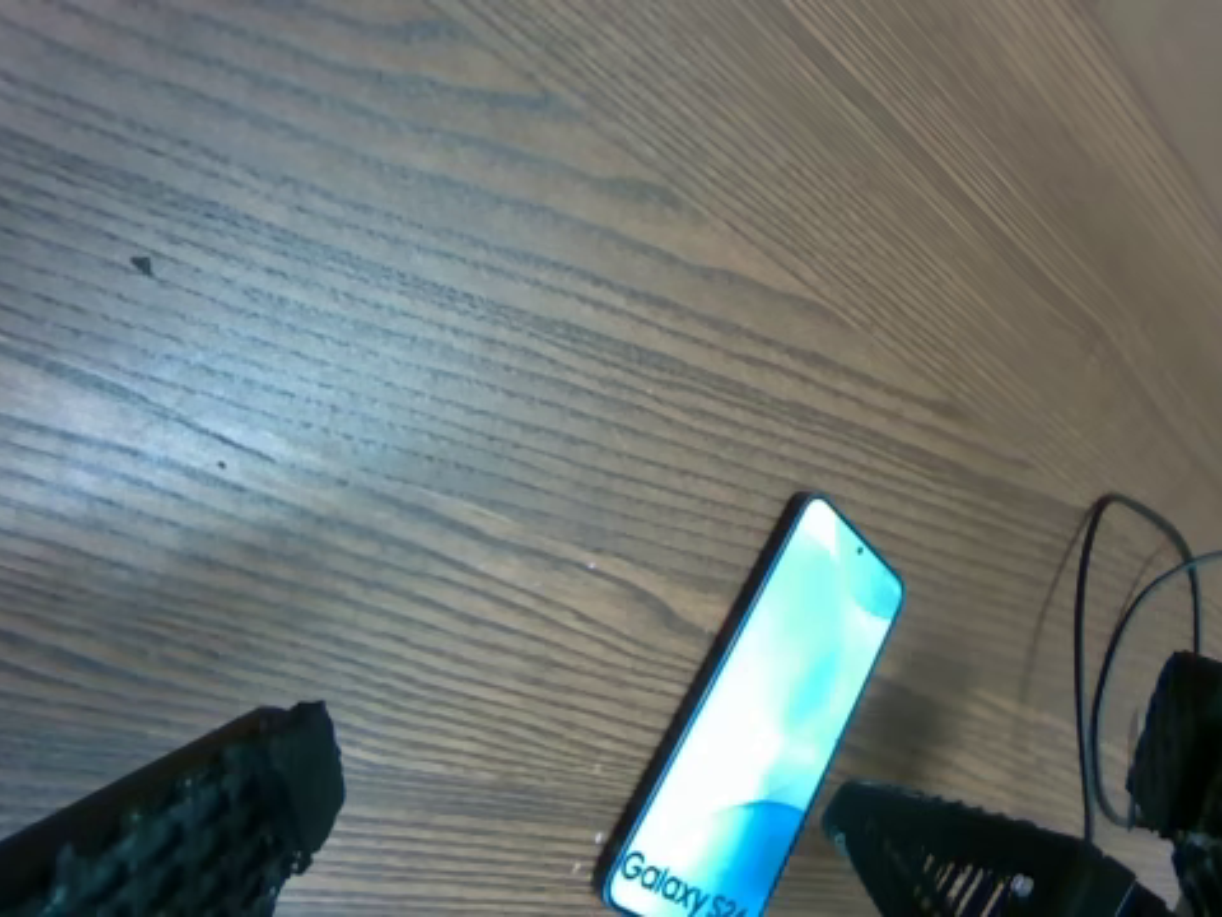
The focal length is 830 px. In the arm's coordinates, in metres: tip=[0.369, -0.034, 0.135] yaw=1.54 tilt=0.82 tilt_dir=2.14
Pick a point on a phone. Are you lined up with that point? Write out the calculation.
Phone: at (759, 709)
Spot straight below the gripper: (318, 579)
Gap right in the picture: about 0.146 m
Gap up in the picture: about -0.062 m
Picture right, in the arm's axes = (cos(yaw), sin(yaw)) = (cos(1.54), sin(1.54)) = (0.031, 1.000)
Picture up, in the arm's axes = (-sin(yaw), cos(yaw)) = (-1.000, 0.031)
Move = gap right * picture right + gap up * picture up = 0.146 * (0.031, 1.000) + (-0.062) * (-1.000, 0.031) = (0.067, 0.144) m
Target = tip + move = (0.369, -0.034) + (0.067, 0.144) = (0.436, 0.110) m
Length of the move = sqrt(0.067^2 + 0.144^2) = 0.159 m
Lined up (within 0.02 m)? 0.159 >= 0.02, so no
